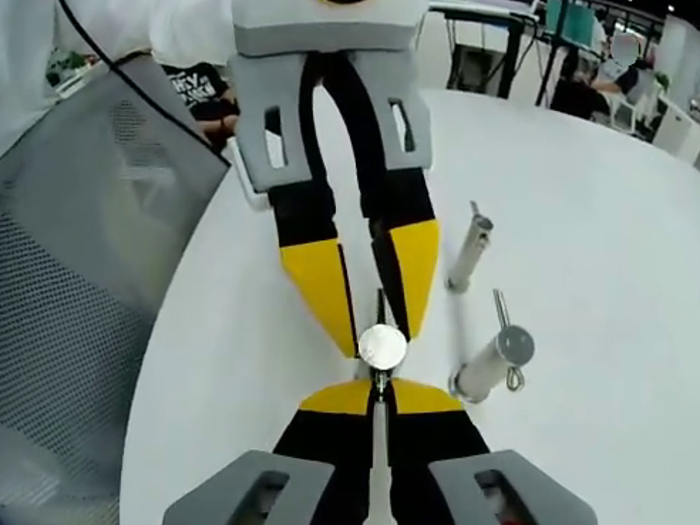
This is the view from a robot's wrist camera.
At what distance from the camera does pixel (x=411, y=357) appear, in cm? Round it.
approximately 18 cm
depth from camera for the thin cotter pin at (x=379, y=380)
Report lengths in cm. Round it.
approximately 12 cm
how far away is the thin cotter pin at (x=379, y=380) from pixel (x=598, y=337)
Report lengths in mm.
approximately 188 mm
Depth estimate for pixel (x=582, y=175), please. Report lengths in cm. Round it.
approximately 31 cm
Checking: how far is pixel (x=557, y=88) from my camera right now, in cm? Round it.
approximately 151 cm
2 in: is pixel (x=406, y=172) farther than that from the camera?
yep
